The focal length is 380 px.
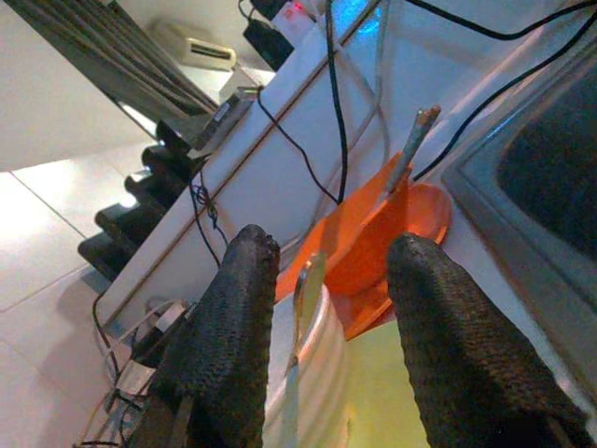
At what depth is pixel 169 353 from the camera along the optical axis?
0.213ft

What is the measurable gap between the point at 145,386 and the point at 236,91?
1.474ft

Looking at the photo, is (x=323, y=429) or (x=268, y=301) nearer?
(x=268, y=301)

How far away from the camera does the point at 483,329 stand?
6.4 cm

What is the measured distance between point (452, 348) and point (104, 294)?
753 mm

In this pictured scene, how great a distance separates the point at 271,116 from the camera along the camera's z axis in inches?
19.95

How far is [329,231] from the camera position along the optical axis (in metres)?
0.468

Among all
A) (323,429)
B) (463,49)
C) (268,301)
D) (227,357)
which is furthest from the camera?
(463,49)

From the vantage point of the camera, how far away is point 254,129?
525 millimetres

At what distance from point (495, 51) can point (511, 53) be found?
1.8 cm

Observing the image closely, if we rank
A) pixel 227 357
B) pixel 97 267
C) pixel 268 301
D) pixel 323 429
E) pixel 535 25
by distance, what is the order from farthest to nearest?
pixel 97 267, pixel 535 25, pixel 323 429, pixel 268 301, pixel 227 357

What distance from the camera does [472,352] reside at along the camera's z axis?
0.200ft

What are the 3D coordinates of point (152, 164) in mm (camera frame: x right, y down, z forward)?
(-259, -106, 649)

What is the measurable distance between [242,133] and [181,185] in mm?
187

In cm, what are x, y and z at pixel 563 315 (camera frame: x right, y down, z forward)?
(11.5, 3.9, 16.4)

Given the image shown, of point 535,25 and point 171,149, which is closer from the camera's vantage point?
point 535,25

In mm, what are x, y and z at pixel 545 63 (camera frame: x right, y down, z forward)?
(278, -186, 426)

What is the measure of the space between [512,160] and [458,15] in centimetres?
19.9

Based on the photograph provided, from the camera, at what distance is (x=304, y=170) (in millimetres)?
537

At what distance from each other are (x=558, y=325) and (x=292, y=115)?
0.434 m

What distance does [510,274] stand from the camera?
216 mm

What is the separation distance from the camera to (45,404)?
58.9cm

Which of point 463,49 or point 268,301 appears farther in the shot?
point 463,49
